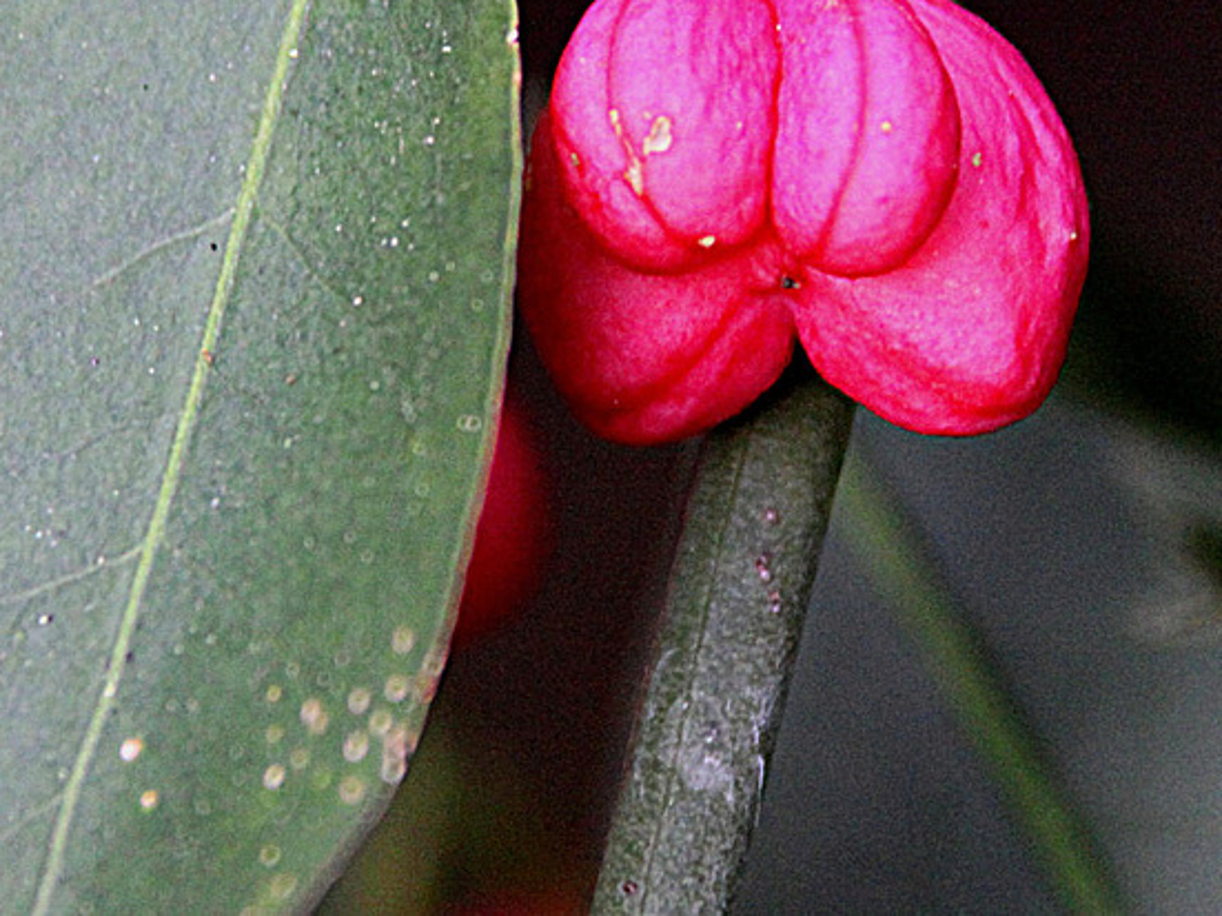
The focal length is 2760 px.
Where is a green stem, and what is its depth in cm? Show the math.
Position in the image: (726, 657)
Endpoints: (655, 910), (810, 378)
Span in the image = √((810 − 655)² + (910 − 378)²) = 554 px
Physical span ≈ 1.3 cm
Depth = focal length × physical span / span in the image = 2760 × 1.3 / 554 = 6.5 cm
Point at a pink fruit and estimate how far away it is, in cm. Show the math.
Position in the image: (799, 207)
Endpoints: (528, 185), (1087, 229)
Span in the image = √((1087 − 528)² + (229 − 185)²) = 561 px
Physical span ≈ 1.3 cm
Depth = focal length × physical span / span in the image = 2760 × 1.3 / 561 = 6.4 cm
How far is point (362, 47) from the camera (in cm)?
6.3
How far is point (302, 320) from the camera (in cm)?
6.1
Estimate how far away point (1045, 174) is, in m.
0.066
